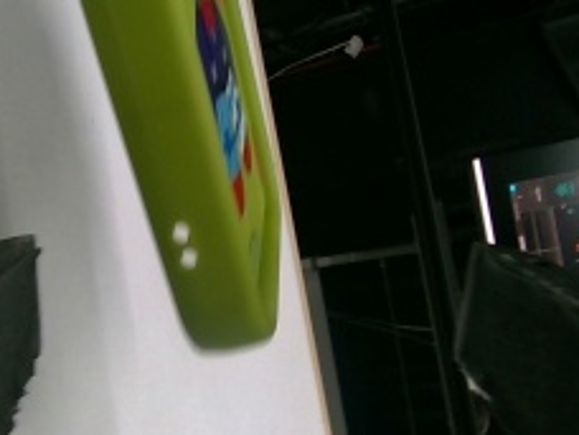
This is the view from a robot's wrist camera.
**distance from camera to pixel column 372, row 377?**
2.454m

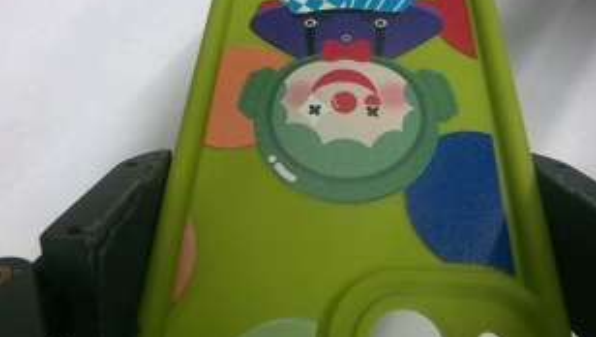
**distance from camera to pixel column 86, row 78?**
0.185m

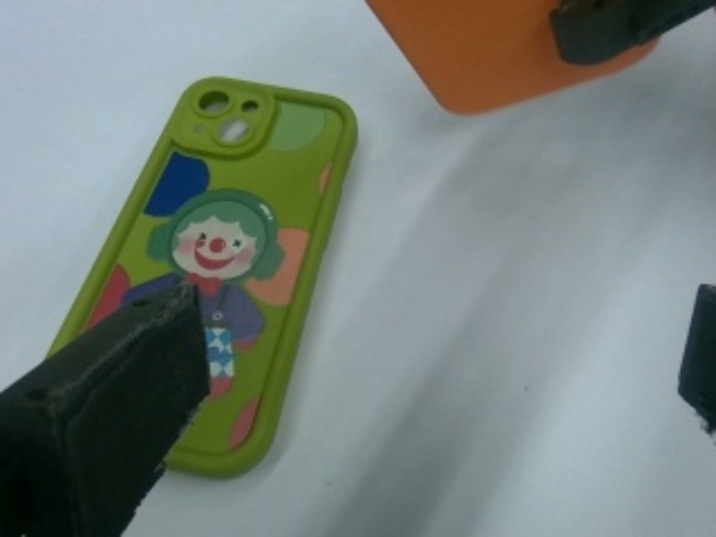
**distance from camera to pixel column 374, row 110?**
0.219m

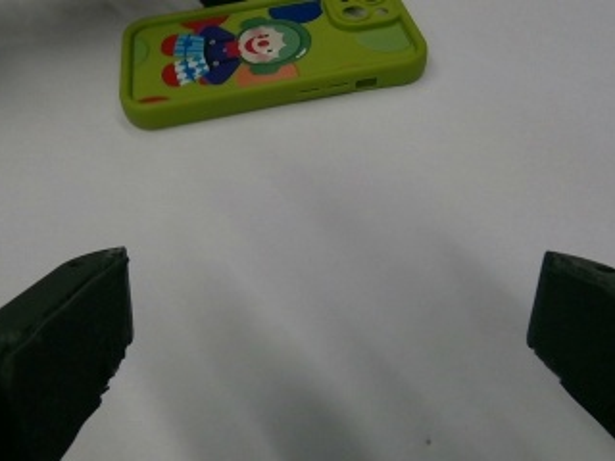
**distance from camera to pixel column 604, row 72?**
0.209m

